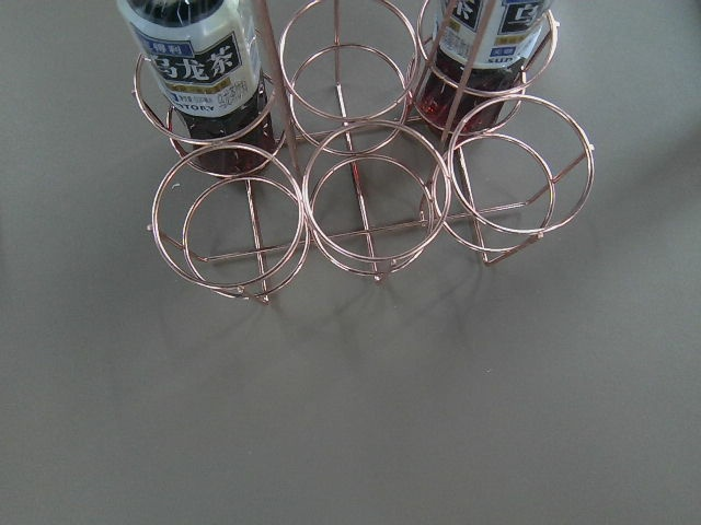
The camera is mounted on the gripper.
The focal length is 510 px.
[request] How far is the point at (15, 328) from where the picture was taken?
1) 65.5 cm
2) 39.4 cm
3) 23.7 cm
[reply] 2)
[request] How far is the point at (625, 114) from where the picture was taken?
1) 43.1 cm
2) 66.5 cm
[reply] 1)
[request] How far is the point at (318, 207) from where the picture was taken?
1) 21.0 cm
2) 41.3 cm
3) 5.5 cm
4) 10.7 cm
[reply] 2)
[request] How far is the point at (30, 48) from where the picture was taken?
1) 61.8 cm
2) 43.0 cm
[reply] 2)
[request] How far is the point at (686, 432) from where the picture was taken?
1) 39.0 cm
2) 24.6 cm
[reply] 1)
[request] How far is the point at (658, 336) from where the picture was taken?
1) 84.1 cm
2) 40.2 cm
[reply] 2)
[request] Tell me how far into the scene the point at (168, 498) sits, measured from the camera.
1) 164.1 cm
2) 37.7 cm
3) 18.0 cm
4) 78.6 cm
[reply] 2)
